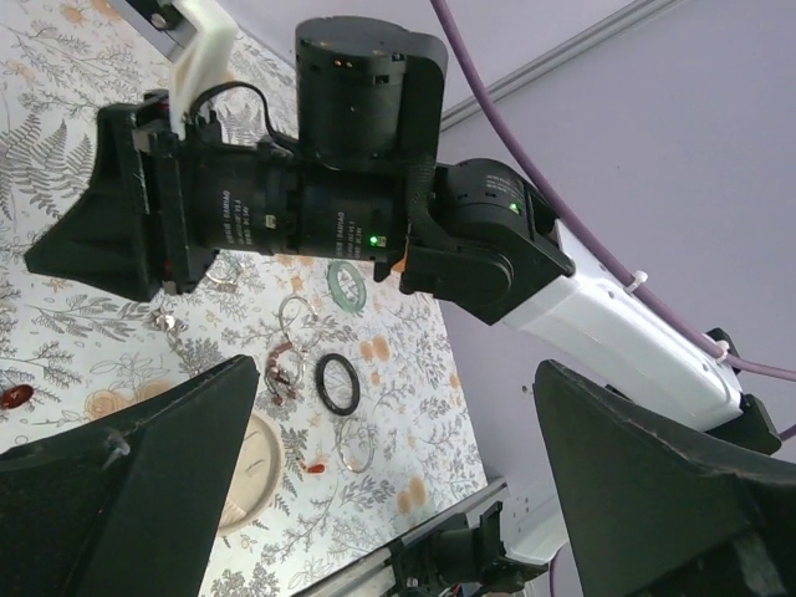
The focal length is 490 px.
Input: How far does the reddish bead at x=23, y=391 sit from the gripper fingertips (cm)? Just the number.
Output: 28.7
